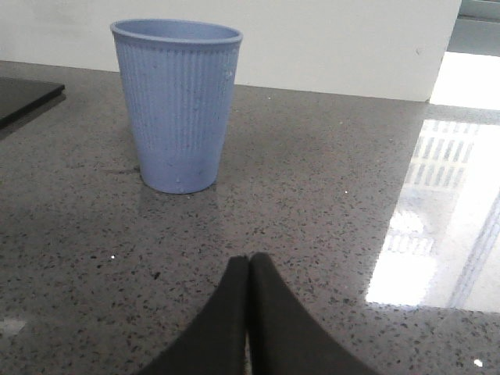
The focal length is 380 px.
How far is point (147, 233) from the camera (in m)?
0.232
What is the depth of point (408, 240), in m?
0.252
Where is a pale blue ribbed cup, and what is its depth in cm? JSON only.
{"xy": [178, 102], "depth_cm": 23.2}
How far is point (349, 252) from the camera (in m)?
0.235
